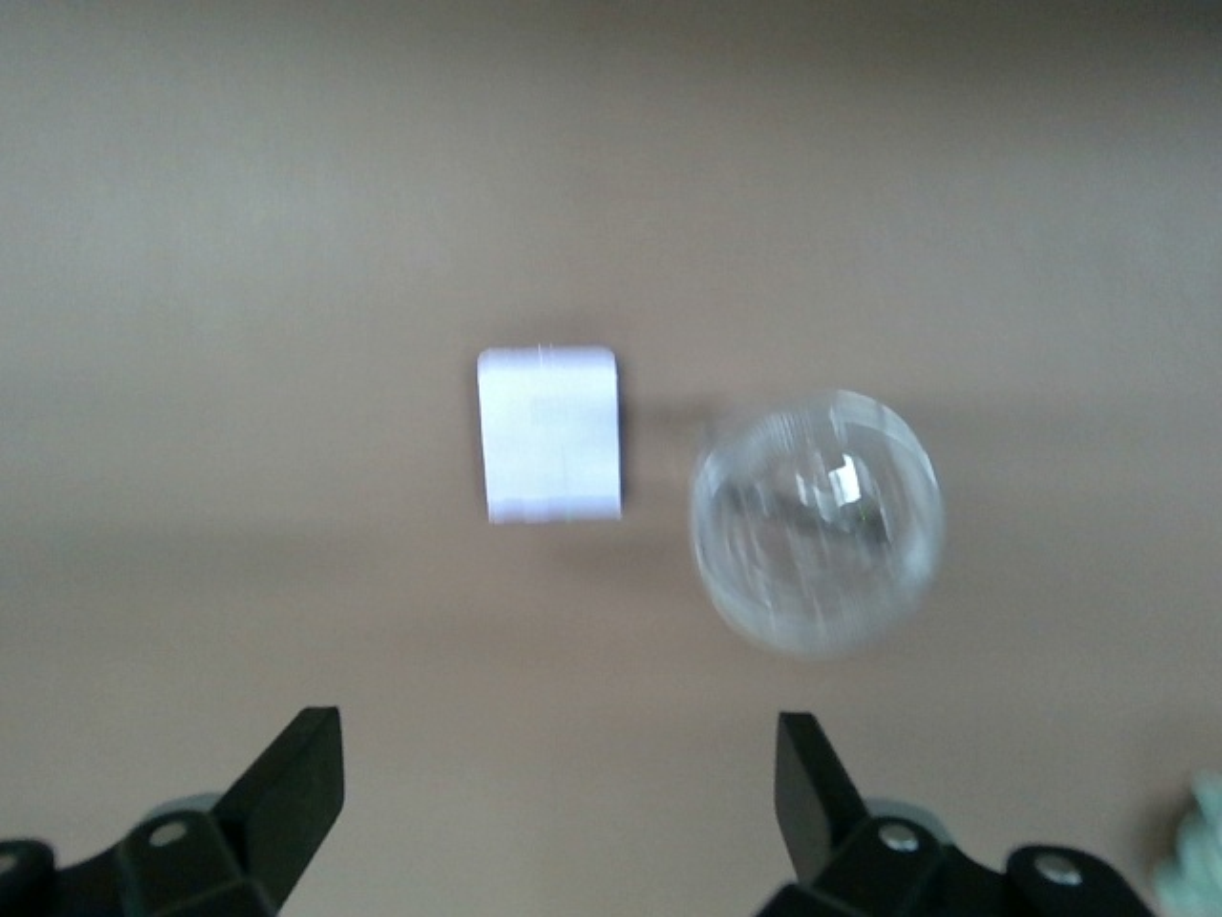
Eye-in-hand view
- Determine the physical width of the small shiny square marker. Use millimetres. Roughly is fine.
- My estimate is 75 mm.
